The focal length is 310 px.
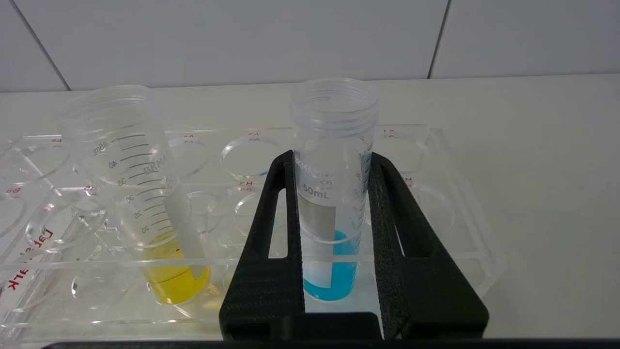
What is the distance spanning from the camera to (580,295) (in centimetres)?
18.1

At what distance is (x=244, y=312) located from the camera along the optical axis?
0.218ft

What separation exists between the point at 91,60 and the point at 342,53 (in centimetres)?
26.3

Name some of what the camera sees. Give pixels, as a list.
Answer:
- clear tube rack (464, 251)

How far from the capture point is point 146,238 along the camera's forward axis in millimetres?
136

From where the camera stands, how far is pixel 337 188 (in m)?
0.114

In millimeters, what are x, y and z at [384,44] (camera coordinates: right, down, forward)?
(80, -131, 321)

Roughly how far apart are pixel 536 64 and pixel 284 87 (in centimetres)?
27.9

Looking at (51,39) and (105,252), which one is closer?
(105,252)

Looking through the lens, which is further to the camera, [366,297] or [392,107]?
[392,107]

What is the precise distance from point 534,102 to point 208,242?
0.337 meters

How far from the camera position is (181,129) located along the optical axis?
0.976ft

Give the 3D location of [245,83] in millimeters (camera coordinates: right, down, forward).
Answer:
(-68, -99, 348)

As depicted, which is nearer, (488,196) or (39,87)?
(488,196)

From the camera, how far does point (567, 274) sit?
19.0 cm

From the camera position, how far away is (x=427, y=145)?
0.273 m

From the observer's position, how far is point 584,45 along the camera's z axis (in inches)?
12.86

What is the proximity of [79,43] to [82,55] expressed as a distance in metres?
0.012
